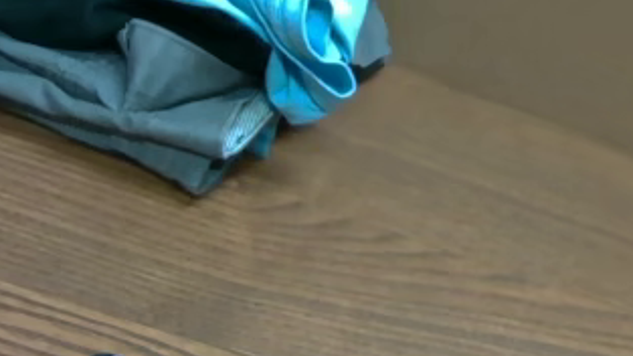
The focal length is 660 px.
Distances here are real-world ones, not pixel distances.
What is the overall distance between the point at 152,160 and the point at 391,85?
251 millimetres

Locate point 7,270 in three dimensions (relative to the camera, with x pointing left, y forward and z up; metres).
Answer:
(0.127, 0.309, -0.039)

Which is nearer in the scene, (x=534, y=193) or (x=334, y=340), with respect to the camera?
(x=334, y=340)

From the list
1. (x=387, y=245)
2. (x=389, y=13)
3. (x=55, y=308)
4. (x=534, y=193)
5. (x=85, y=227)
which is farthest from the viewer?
(x=389, y=13)

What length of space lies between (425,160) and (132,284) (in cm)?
23.2

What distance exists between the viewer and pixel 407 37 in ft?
1.924

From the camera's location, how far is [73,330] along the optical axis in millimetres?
292

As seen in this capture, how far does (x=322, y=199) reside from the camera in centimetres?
40.5

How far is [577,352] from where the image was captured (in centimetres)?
35.2

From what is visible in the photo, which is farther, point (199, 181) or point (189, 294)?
point (199, 181)

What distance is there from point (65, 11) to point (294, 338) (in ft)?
0.672

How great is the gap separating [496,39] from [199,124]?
1.034 ft

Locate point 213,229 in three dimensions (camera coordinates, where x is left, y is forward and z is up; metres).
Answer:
(0.051, 0.360, -0.027)

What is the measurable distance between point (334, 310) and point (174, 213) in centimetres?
9.8

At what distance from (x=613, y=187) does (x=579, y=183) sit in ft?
0.133

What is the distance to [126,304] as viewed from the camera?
308 mm

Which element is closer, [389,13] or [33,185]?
[33,185]

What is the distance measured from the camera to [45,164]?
0.368 m

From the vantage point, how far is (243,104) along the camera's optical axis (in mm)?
379

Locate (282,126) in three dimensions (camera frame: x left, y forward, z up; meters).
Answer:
(0.021, 0.460, 0.035)

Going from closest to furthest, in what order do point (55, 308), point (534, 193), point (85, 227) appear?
point (55, 308)
point (85, 227)
point (534, 193)

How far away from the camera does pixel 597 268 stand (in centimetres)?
42.3

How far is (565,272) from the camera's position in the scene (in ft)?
1.341
